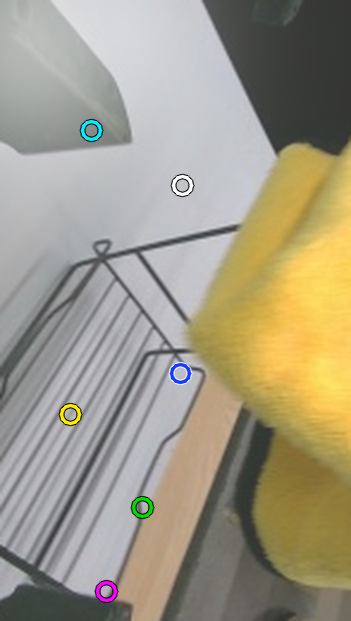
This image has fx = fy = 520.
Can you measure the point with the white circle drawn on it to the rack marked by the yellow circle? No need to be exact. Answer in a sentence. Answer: A straight line from the point with the white circle drawn on it to the rack marked by the yellow circle would be 26 centimetres long.
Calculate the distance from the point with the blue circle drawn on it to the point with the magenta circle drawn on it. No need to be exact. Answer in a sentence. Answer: The estimated distance from the point with the magenta circle drawn on it to the point with the blue circle drawn on it is 19 centimetres.
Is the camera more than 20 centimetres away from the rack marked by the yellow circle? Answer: yes
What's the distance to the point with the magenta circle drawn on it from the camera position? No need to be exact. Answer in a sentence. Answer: Along the camera's viewing axis, the point with the magenta circle drawn on it is 39 centimetres out.
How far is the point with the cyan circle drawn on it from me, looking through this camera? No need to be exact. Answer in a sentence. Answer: From the viewpoint of this photo, the point with the cyan circle drawn on it is 8 centimetres away.
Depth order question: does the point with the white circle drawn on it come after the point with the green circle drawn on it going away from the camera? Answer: yes
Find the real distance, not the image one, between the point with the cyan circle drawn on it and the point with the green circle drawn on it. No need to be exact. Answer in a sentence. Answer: As the crow flies, the point with the cyan circle drawn on it to the point with the green circle drawn on it is 40 centimetres.
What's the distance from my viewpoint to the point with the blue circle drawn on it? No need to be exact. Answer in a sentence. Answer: The camera sees the point with the blue circle drawn on it at a depth of 49 centimetres.
